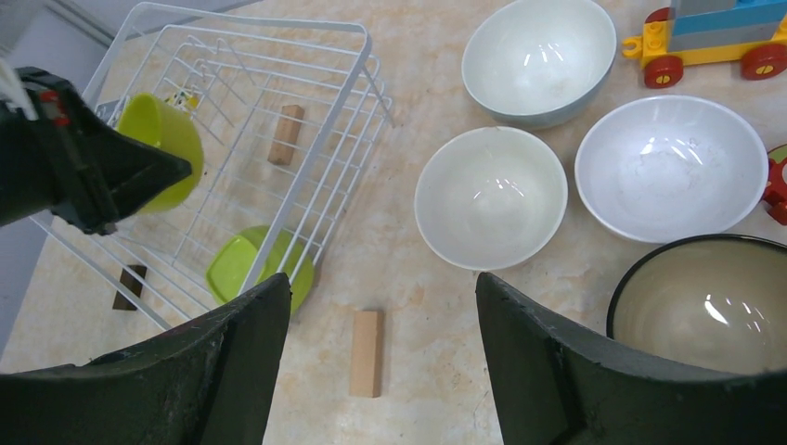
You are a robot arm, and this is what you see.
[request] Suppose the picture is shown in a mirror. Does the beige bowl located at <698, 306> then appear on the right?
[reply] No.
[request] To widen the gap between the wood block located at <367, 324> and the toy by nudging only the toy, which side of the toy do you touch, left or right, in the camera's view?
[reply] Left.
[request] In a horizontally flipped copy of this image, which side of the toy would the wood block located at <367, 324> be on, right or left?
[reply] Right.
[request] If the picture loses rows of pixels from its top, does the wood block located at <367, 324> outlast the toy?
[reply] Yes.
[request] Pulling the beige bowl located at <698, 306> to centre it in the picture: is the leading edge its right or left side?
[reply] Left.
